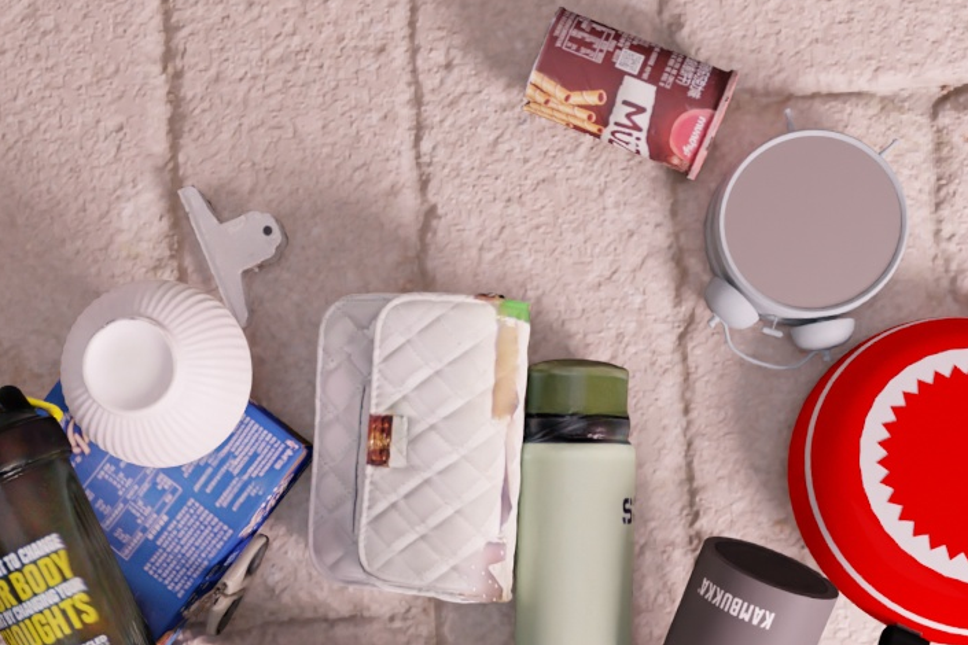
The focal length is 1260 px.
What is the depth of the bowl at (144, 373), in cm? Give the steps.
Opposite edges: (60, 373), (253, 373)
Actual size ≈ 11.7 cm
Size in pixels = 253 − 60 = 193 px
Distance = focal length × actual size ÷ size in pixels = 1260 × 11.7 ÷ 193 = 76.4 cm
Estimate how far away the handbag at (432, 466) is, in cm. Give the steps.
Opposite edges: (419, 292), (419, 596)
Actual size ≈ 19.2 cm
Size in pixels = 596 − 292 = 304 px
Distance = focal length × actual size ÷ size in pixels = 1260 × 19.2 ÷ 304 = 79.6 cm
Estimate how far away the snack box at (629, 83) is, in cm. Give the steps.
Opposite edges: (539, 53), (719, 127)
Actual size ≈ 12.4 cm
Size in pixels = √((719 − 539)² + (127 − 53)²) = 195 px
Distance = focal length × actual size ÷ size in pixels = 1260 × 12.4 ÷ 195 = 80.1 cm
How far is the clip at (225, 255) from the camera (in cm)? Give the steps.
Opposite edges: (186, 185), (248, 325)
Actual size ≈ 10.2 cm
Size in pixels = √((248 − 186)² + (325 − 185)²) = 153 px
Distance = focal length × actual size ÷ size in pixels = 1260 × 10.2 ÷ 153 = 84.0 cm
